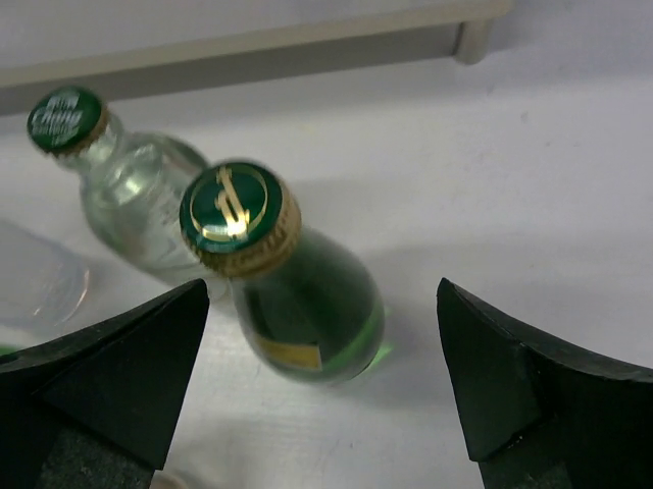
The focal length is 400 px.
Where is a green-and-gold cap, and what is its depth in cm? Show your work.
Position in the image: (239, 211)
Endpoints: (198, 177), (282, 261)
Span in pixels = sqrt((282 - 198)**2 + (261 - 177)**2) = 119 px
Actual span ~ 2.8 cm
Distance = focal length * actual span / span in pixels = 400 * 2.8 / 119 = 9.4 cm
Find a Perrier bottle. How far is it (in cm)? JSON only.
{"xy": [291, 328], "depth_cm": 14.0}
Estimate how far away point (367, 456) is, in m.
0.234
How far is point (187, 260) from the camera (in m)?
0.212
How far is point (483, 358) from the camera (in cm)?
10.2
